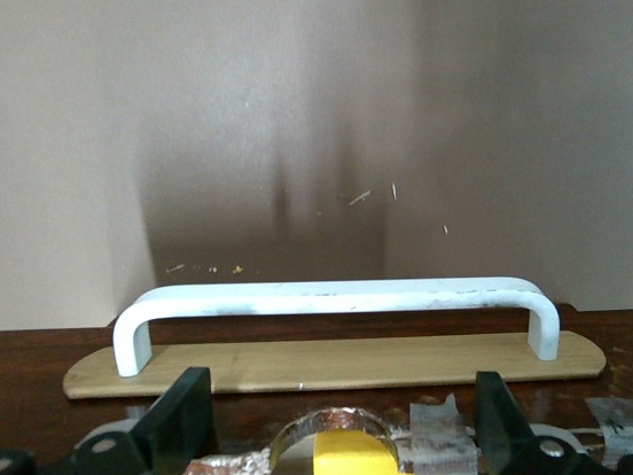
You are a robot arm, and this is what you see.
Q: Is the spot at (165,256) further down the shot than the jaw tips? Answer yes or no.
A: No
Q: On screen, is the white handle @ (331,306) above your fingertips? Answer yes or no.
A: Yes
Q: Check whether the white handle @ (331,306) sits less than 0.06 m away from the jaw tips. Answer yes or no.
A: Yes
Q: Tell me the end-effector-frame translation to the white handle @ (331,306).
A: Left by 0.005 m, up by 0.025 m, forward by 0.011 m
